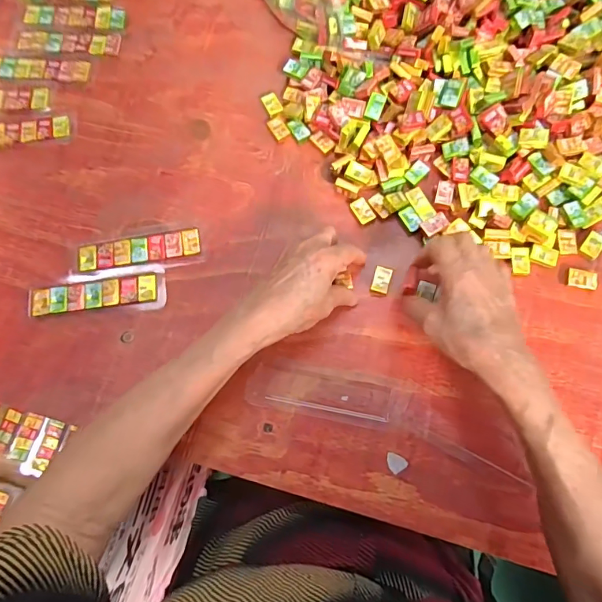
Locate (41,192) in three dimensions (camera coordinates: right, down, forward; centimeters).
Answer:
(-27.4, -11.5, 46.0)

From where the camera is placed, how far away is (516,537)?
0.37m

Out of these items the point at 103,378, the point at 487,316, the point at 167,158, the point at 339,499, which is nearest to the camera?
the point at 487,316

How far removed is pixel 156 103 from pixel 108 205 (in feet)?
0.43

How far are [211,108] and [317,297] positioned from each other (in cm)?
26.8

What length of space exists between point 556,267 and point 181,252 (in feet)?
1.20

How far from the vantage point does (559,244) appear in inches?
16.61

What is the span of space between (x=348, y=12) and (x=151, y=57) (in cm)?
22.8

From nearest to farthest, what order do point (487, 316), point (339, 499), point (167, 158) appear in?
point (487, 316), point (339, 499), point (167, 158)

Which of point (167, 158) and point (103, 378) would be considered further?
point (167, 158)

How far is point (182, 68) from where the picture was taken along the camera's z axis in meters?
0.50

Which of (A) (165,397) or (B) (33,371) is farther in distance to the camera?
(B) (33,371)

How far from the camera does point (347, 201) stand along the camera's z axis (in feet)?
1.46

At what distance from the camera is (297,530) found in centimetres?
40.4

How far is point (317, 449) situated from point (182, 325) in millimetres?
173

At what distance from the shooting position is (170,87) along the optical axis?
1.607 feet

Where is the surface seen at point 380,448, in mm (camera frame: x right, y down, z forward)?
(71, 131, 387)

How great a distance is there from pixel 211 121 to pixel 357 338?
0.933 ft

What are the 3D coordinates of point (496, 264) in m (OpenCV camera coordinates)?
(0.161, -0.030, 0.358)

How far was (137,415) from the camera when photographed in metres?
0.32

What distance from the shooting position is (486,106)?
17.07 inches

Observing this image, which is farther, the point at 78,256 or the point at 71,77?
the point at 71,77

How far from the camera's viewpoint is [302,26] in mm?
484
